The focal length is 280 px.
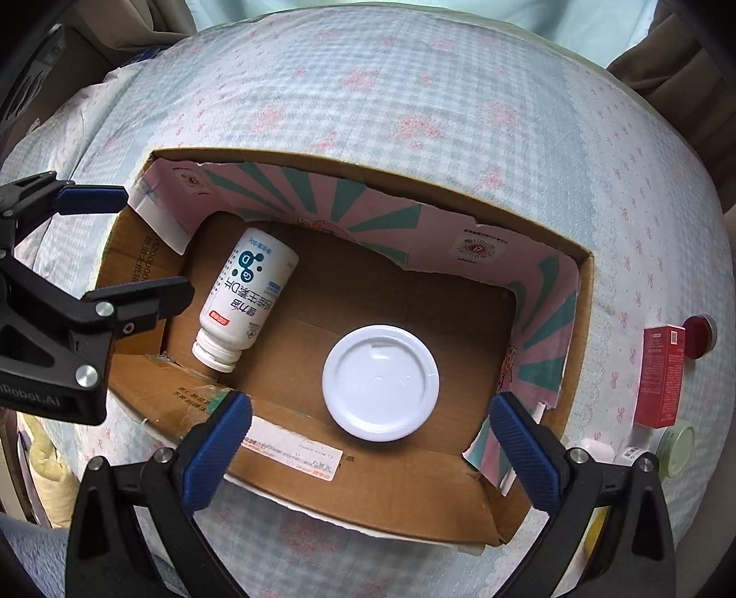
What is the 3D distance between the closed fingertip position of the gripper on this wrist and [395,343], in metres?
0.038

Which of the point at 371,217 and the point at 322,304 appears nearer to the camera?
the point at 371,217

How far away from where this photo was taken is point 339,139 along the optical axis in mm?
236

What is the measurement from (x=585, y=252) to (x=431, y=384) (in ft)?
0.372

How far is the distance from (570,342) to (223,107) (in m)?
0.438

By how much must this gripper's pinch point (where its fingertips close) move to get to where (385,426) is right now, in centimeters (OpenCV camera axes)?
(0.9, 2.8, 2.4)

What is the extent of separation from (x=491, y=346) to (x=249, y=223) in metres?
0.226

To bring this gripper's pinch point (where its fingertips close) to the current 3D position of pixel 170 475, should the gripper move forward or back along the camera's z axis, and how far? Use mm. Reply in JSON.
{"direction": "back", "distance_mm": 72}

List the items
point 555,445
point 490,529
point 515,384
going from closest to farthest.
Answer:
point 555,445 < point 490,529 < point 515,384

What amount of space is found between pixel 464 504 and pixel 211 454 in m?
0.136

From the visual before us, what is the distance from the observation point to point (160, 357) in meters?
0.212

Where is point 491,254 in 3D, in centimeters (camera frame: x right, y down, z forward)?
(7.5, -3.6, 15.7)

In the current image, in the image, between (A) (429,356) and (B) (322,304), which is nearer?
(A) (429,356)

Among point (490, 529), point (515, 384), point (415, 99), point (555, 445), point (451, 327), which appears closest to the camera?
point (555, 445)

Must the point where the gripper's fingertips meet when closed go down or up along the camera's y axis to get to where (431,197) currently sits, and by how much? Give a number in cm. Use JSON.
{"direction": "up", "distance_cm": 9.3}

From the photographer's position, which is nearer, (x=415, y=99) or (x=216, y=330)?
(x=216, y=330)

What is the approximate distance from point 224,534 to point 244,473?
0.183m

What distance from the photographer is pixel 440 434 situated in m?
0.194

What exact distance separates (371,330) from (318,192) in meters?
0.088

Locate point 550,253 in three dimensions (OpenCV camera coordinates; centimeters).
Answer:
(9.9, -3.3, 12.7)

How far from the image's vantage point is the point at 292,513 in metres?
0.196

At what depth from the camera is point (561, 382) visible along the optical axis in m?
0.111

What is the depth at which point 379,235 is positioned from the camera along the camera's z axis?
18.1cm

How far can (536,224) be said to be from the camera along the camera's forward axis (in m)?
0.116

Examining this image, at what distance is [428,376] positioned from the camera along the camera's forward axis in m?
0.154

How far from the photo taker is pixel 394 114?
0.235 m

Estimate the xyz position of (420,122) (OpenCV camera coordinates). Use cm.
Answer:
(5.2, -19.2, 23.1)
